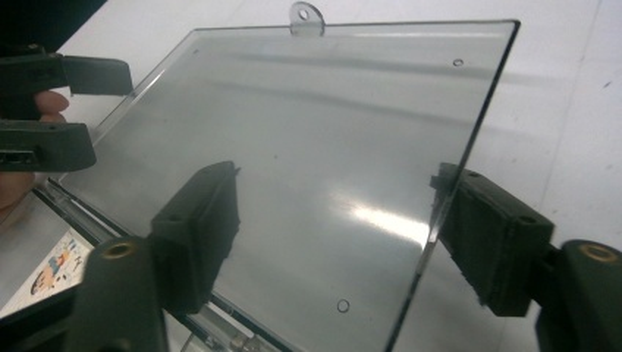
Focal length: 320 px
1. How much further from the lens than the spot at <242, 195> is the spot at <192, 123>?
47 mm
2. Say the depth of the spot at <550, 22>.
151 mm
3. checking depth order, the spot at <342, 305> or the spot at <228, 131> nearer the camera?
the spot at <342, 305>
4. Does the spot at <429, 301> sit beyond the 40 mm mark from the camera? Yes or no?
yes
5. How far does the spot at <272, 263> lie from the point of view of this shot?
136 mm
